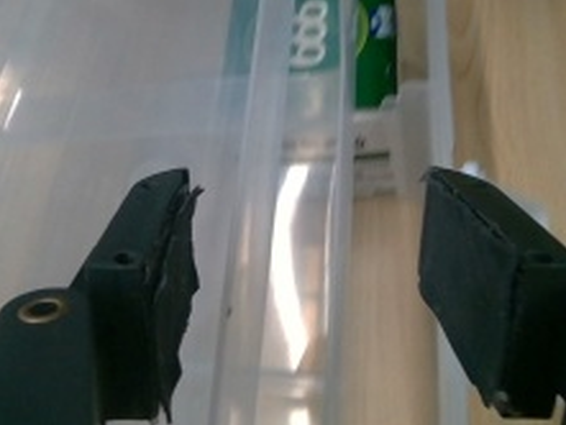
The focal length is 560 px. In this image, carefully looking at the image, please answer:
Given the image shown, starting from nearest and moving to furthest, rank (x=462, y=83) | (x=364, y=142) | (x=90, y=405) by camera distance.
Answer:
(x=90, y=405) → (x=364, y=142) → (x=462, y=83)

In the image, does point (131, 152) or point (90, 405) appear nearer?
point (90, 405)

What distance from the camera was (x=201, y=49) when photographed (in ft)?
1.143

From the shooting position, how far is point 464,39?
306 mm

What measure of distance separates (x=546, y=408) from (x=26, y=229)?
320 millimetres

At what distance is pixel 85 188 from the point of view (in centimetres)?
33.3

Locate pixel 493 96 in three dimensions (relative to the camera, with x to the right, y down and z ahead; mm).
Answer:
(108, -61, 290)

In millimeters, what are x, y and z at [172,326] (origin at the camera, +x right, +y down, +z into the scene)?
(-17, 18, 87)

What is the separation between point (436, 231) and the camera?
0.098 metres

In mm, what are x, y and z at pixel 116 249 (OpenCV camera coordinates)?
(-24, 5, 79)

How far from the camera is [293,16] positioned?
238mm

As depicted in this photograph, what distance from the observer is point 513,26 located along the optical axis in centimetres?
30.2

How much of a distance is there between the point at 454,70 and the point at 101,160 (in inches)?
8.41

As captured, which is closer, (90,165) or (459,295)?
(459,295)

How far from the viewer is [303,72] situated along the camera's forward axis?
0.227 m

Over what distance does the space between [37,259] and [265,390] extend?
0.525ft

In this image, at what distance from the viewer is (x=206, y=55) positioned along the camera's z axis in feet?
1.133

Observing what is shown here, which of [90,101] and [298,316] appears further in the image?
[90,101]

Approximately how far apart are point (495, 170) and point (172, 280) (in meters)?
0.226

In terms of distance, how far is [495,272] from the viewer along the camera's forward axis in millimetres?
80

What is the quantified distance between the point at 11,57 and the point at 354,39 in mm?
290

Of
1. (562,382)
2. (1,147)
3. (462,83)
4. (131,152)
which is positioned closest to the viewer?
(562,382)

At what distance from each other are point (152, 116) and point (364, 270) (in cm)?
16.3
